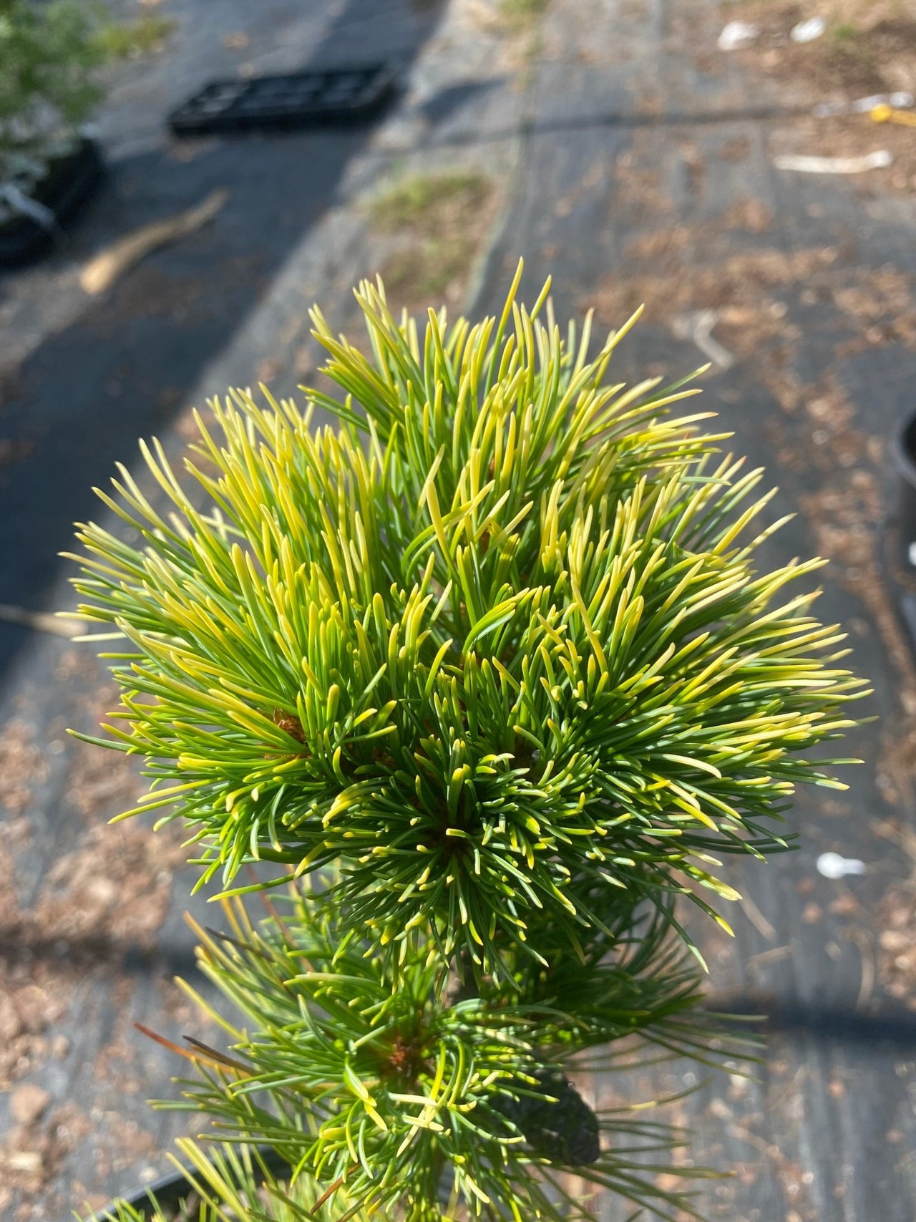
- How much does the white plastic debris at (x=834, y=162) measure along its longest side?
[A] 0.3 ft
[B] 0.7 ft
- B
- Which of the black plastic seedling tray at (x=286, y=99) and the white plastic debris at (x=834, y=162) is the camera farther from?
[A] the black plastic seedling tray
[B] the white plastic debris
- A
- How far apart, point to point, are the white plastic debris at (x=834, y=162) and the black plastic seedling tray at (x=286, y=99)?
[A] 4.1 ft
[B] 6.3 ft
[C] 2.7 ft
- A
